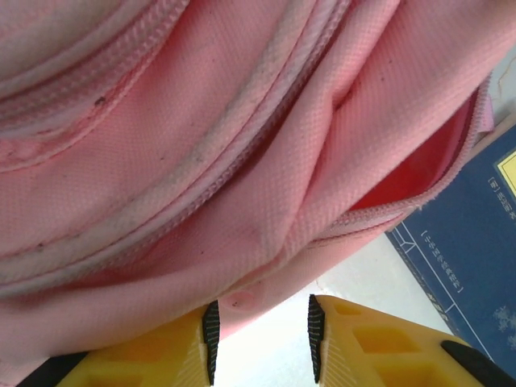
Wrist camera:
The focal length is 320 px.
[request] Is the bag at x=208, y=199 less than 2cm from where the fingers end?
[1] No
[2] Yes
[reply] [1]
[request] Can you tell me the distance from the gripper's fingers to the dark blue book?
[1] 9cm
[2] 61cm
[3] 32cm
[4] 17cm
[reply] [4]
